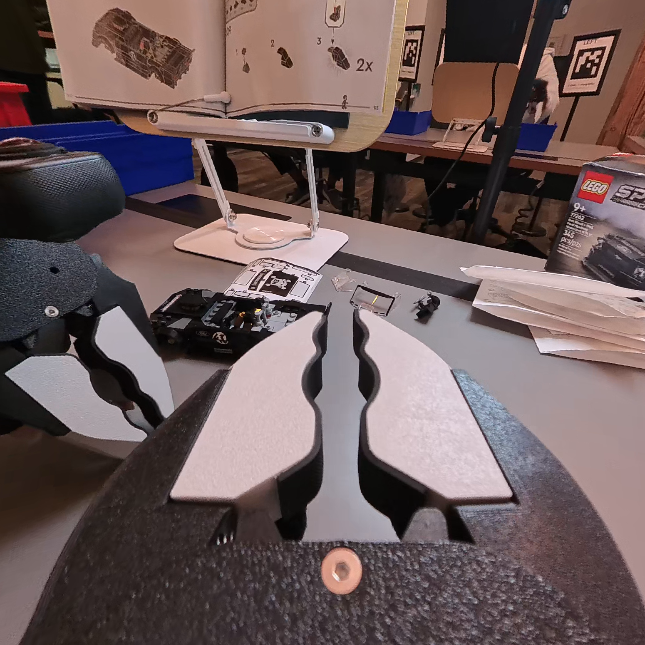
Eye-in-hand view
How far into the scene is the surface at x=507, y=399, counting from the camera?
approximately 0.265 m
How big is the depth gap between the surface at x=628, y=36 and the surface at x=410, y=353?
approximately 3.063 m
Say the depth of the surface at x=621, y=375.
approximately 0.290 m
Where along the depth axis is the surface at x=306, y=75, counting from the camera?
approximately 0.321 m
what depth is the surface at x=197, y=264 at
approximately 0.458 m
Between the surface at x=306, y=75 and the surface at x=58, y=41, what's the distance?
approximately 0.285 m
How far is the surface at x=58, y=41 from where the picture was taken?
approximately 0.389 m
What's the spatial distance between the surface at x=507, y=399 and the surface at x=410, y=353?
approximately 0.214 m
